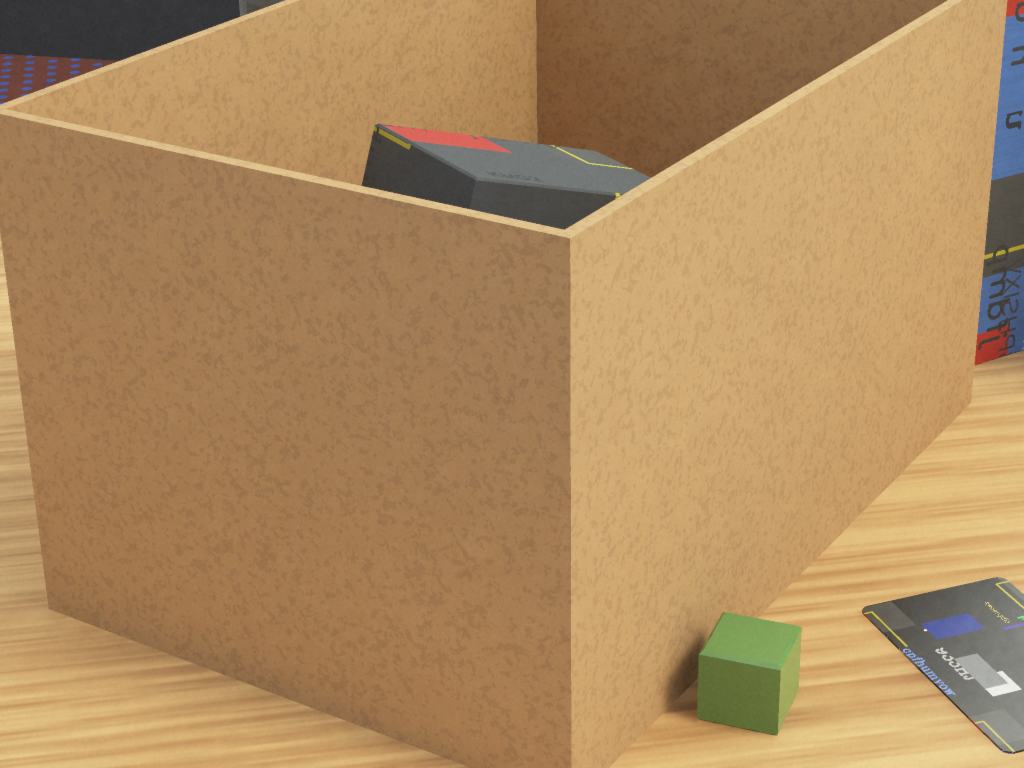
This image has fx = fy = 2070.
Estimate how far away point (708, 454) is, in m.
0.60
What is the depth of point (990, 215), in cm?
80.7
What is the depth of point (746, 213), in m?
0.59
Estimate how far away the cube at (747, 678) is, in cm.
61.5
